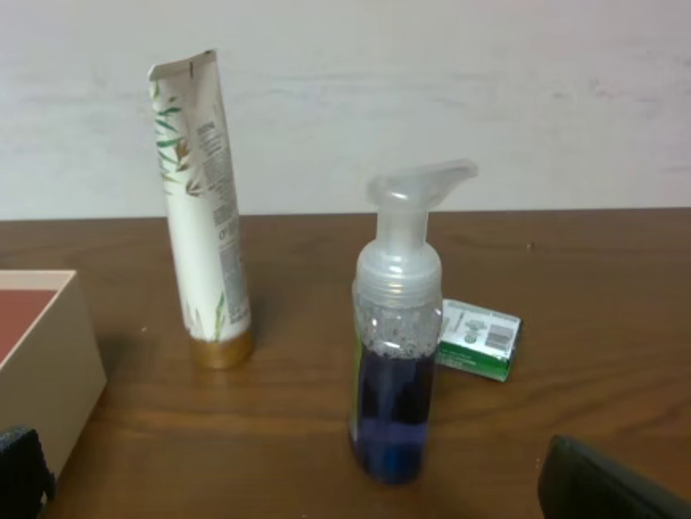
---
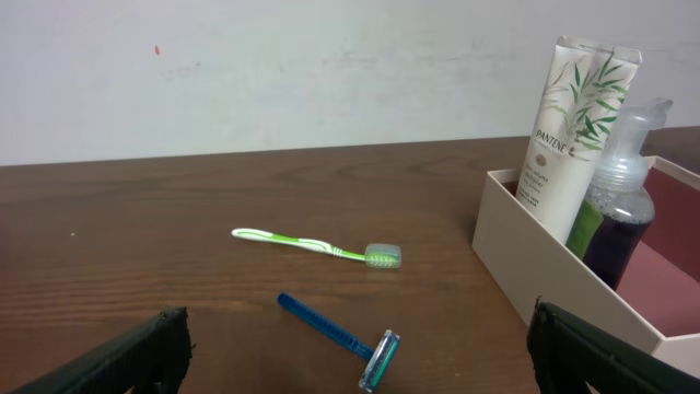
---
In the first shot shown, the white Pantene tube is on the left.
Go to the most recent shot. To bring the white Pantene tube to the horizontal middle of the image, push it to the left.
